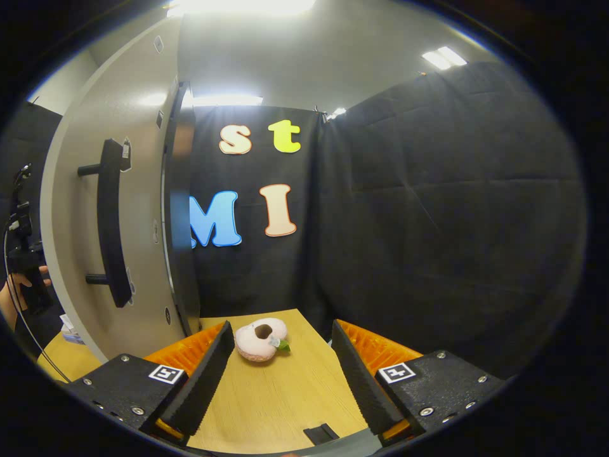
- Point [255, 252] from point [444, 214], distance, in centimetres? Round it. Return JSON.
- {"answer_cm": 85}
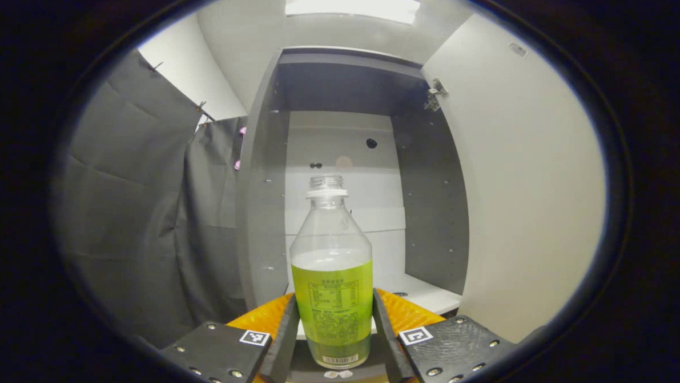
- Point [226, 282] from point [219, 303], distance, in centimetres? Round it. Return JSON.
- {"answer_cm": 17}
